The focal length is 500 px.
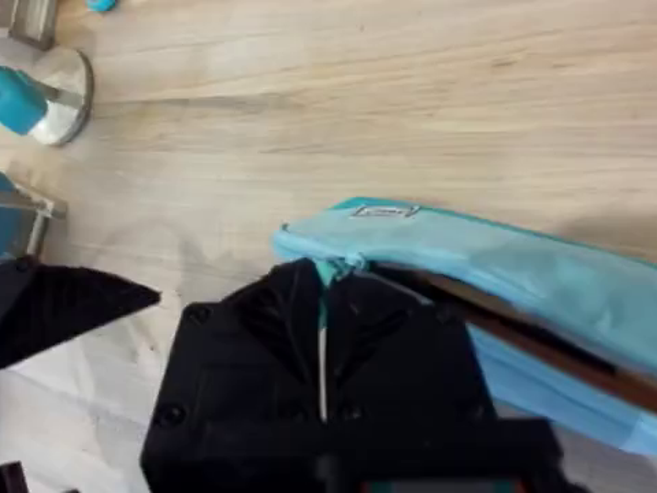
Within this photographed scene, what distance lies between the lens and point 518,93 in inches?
11.51

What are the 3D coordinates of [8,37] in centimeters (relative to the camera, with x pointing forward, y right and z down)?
(49.5, -32.3, -21.1)

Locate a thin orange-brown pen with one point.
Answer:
[557, 356]

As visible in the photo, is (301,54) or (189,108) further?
(189,108)

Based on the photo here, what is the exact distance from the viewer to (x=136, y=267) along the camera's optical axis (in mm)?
434

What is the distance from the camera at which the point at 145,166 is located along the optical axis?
1.434ft

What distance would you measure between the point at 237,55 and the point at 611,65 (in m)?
0.26

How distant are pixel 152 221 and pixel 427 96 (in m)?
0.25

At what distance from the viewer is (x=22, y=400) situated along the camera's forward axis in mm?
500

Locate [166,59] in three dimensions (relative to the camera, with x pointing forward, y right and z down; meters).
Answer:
(0.434, -0.143, -0.164)

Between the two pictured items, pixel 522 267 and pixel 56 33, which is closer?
pixel 522 267

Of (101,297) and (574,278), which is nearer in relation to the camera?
(574,278)

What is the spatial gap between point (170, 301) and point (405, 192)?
218 millimetres

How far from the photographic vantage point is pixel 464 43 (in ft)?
1.01

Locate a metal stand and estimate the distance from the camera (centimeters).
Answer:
(58, 95), 48.8 centimeters

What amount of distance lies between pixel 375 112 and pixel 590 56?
12.7 cm

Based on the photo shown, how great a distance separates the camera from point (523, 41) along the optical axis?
0.29 m

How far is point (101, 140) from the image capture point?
46.9 cm

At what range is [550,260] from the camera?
0.21m
